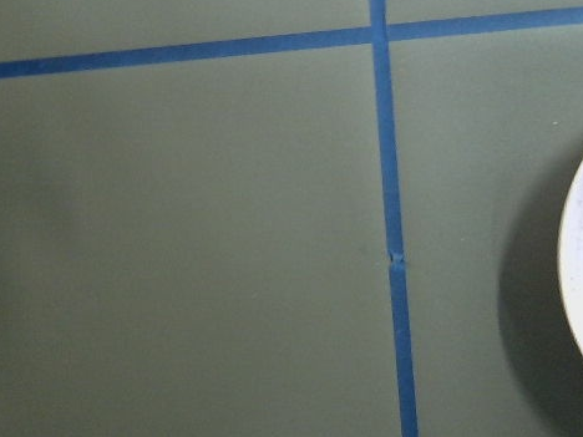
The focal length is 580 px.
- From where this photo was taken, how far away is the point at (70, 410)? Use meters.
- 0.351 m or so.
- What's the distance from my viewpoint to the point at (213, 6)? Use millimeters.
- Somewhere near 342 mm.
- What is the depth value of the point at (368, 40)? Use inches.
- Estimated at 13.4 in.
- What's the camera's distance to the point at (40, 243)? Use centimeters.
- 34.9 cm or so.
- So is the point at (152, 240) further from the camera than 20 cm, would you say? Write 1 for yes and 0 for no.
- 1
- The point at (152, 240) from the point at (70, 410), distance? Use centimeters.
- About 11.5 cm, straight-line.
